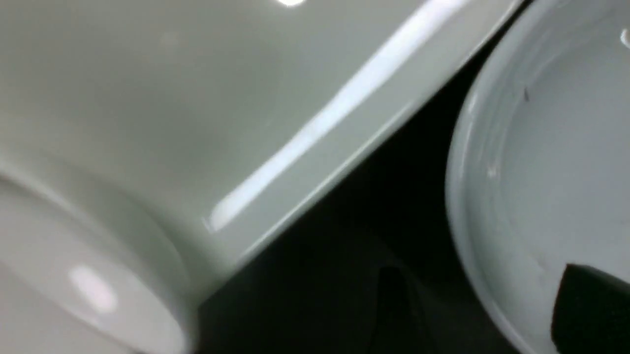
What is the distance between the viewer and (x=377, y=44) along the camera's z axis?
0.436 feet

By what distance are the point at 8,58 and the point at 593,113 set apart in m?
0.183

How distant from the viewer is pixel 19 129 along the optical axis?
4.64 inches

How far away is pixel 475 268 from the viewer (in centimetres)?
16.3

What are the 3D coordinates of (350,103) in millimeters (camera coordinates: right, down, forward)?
(8, -25, 136)

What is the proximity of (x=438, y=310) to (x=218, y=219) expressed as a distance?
0.296 ft

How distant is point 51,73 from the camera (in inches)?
4.59

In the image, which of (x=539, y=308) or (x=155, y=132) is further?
(x=539, y=308)

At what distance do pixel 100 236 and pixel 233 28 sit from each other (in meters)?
0.069

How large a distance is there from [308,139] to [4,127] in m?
0.081

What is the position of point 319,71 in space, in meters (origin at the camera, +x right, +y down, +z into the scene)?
(-0.001, -0.034, 0.132)

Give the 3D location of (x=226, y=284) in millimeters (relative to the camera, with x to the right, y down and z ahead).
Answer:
(-32, 32, 145)

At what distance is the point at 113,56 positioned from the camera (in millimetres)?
119

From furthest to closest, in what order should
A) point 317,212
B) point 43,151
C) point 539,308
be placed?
point 539,308 > point 317,212 > point 43,151

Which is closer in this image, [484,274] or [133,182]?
[133,182]

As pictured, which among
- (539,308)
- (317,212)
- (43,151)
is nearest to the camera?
(43,151)

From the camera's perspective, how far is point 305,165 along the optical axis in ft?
0.454

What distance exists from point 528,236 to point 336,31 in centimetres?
10.4

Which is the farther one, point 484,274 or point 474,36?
point 484,274

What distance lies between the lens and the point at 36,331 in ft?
0.423

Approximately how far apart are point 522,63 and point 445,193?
4.9 centimetres

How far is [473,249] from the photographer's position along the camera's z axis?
0.532ft

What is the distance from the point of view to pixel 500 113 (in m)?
0.151
